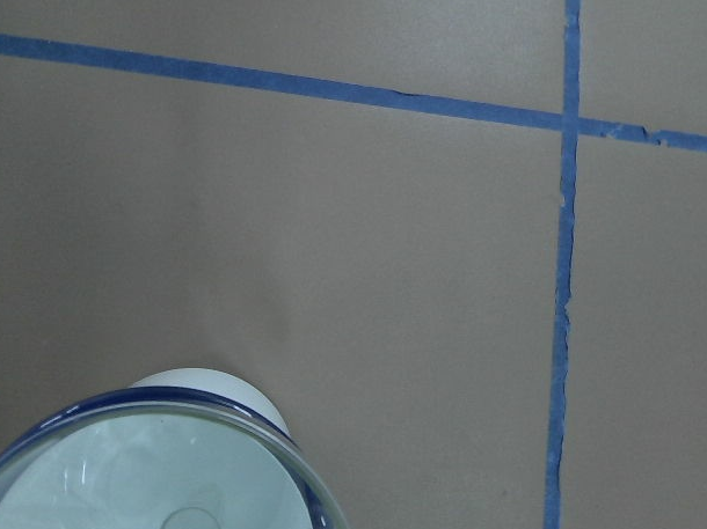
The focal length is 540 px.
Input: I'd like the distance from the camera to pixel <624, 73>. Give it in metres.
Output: ~0.312 m
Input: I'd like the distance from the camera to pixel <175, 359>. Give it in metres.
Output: ~0.259 m
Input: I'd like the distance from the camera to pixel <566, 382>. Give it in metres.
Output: ~0.295 m
